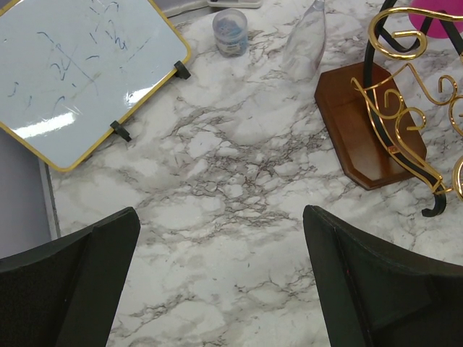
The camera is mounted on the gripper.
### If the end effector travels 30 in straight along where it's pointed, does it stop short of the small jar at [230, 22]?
no

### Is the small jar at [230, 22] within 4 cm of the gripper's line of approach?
no

